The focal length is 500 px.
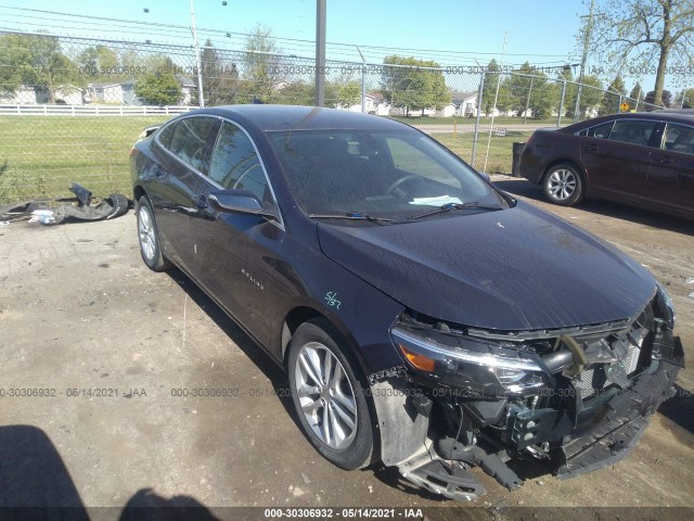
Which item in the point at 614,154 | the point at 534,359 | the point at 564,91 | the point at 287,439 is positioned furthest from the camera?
the point at 564,91

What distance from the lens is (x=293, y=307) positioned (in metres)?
2.61

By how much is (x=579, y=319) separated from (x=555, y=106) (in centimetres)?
1426

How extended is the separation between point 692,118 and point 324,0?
542 centimetres

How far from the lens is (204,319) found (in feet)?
13.5

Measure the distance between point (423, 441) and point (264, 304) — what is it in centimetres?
119

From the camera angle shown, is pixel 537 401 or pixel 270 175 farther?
pixel 270 175

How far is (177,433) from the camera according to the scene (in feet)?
9.21

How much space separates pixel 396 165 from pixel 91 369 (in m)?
2.48

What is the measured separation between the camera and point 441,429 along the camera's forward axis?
2.19m

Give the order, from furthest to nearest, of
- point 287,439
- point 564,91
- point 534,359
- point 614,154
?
point 564,91 > point 614,154 > point 287,439 > point 534,359

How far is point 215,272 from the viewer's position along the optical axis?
350cm

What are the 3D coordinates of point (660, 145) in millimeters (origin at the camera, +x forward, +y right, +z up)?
(7191, 4509, 1643)

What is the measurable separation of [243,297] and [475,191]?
1742 mm

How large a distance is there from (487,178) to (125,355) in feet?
9.89

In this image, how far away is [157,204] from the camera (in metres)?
4.45

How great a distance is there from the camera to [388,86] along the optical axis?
1036 cm

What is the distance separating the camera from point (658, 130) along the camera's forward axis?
7.24 meters

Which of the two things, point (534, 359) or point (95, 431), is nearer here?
point (534, 359)

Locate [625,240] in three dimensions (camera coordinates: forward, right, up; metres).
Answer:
(6.57, 3.65, 0.26)

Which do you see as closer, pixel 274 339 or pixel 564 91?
pixel 274 339

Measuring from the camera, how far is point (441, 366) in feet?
6.44

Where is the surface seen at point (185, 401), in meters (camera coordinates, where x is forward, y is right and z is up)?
(3.10, -1.00, -0.87)
